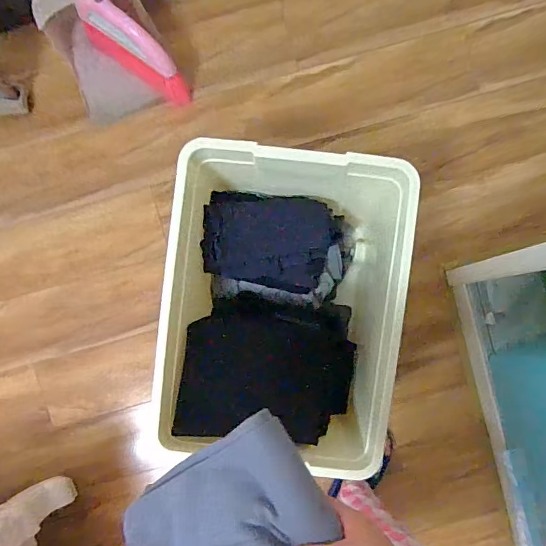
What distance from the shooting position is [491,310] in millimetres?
931

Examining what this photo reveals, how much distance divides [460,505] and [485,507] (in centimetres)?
6.0

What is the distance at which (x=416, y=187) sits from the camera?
2.374 feet

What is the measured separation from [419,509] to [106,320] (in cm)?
95.6

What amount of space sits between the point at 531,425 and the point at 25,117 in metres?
1.40

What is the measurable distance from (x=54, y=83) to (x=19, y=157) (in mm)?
208

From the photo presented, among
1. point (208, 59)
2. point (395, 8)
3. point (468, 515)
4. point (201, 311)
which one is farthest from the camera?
point (208, 59)

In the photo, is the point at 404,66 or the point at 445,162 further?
the point at 404,66

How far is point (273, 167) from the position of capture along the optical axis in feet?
2.78

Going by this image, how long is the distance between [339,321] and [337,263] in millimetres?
129

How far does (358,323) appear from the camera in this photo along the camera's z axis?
96.0 cm

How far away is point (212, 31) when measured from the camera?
3.912 feet

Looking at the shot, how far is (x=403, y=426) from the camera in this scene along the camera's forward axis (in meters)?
1.07

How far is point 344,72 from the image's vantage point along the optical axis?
1156 millimetres

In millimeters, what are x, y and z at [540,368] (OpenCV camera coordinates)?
(580, 208, 856)

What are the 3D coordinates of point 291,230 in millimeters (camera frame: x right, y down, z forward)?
(40, -78, 891)

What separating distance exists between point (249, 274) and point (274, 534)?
22.54 inches

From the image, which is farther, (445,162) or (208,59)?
(208,59)

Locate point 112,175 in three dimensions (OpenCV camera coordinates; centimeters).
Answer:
(-40.2, -23.3, 116.1)

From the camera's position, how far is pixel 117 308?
1108mm

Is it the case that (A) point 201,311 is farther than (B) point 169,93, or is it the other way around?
(B) point 169,93

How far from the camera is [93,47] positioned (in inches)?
44.41

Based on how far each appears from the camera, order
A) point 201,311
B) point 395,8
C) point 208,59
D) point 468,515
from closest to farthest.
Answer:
point 201,311 < point 468,515 < point 395,8 < point 208,59
